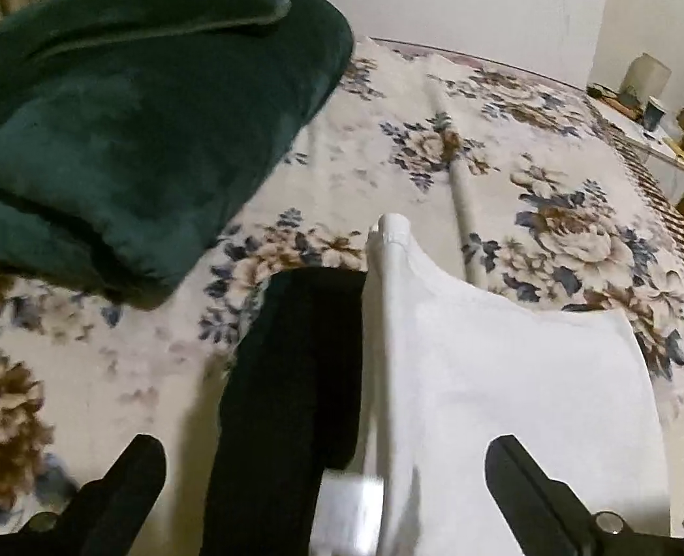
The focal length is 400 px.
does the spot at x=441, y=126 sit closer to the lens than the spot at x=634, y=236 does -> No.
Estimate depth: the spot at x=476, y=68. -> Approx. 1125 mm.
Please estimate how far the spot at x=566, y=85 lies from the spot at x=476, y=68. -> Approx. 443 mm.
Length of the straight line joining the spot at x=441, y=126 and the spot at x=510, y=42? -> Approx. 724 mm.
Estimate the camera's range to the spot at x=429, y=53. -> Approx. 1147 mm.
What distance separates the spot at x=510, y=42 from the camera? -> Approx. 1156 mm.
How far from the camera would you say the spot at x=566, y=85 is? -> Approx. 1238 mm.
